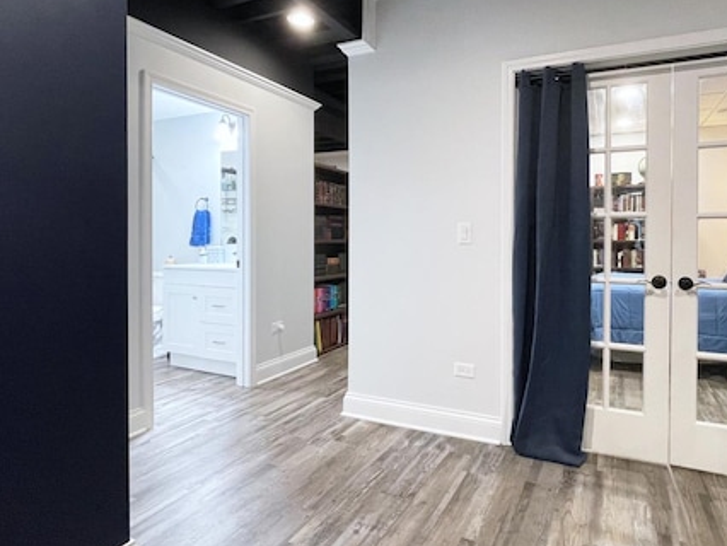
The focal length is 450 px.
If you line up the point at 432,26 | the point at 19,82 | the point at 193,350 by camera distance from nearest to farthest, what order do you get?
the point at 19,82 → the point at 432,26 → the point at 193,350

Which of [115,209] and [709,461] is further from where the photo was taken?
[709,461]

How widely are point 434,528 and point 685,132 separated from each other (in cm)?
218

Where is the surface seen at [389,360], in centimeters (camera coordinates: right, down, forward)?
(19, 56, 293)

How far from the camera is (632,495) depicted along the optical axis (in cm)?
198

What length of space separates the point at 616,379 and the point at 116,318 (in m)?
2.31

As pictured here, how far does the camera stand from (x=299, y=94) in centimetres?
402

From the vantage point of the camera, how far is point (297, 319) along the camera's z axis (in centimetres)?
427

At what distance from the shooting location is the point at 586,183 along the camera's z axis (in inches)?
85.8

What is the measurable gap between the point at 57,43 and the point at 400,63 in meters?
1.84

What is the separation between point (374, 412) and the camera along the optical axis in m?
3.00

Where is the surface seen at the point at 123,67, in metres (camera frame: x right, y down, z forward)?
(-0.82, -0.73, 1.65)

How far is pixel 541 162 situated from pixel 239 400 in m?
2.70

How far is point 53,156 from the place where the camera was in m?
1.48

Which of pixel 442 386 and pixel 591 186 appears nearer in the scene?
pixel 591 186

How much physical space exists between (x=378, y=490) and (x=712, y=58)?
2.65 metres

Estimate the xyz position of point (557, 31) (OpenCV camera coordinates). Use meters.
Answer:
(1.06, -1.32, 2.22)

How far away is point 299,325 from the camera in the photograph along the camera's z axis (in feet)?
14.1

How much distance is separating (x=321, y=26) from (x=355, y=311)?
6.30 feet

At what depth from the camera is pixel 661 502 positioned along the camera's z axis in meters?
1.91

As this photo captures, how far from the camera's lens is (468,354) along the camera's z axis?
263 cm

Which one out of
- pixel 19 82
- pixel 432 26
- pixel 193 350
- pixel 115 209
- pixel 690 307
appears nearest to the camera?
pixel 19 82
